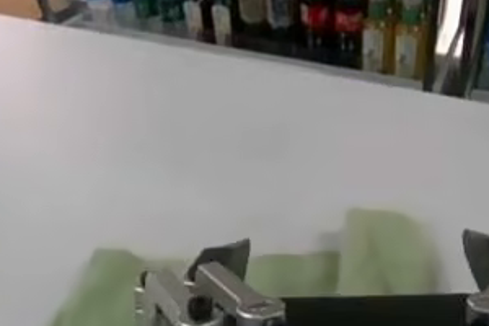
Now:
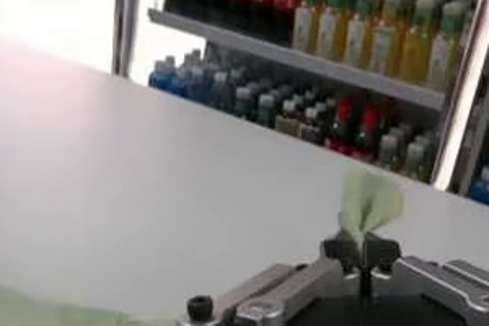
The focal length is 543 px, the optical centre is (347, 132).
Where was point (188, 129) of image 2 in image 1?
[32, 77]
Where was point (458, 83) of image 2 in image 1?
out of view
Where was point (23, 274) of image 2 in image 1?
out of view
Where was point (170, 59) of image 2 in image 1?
out of view
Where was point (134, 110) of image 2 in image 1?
out of view
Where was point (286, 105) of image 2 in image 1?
out of view
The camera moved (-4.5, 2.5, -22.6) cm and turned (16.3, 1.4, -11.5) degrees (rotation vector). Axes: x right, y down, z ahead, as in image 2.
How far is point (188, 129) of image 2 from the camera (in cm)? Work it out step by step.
In image 1: (32, 77)
Lens distortion: small
With the camera's turn undone = (32, 77) rotated by (-16.3, -1.4, 11.5) degrees = (18, 168)
Disparity in x = 18 - 188 = -170 px
Pixels from centre = 18 - 347 = -329 px
Depth = (focal length * move right - pixels from centre * move ahead) / disparity = (543 * (-4.5) - (-329) * (-22.6)) / (-170) = (-2443.5 - 7435.4) / (-170) = -9878.9 / (-170) = 58.1 cm
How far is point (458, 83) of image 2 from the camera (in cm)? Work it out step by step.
In image 1: out of view, so can't triangulate
Depth by eye: about 110.6 cm
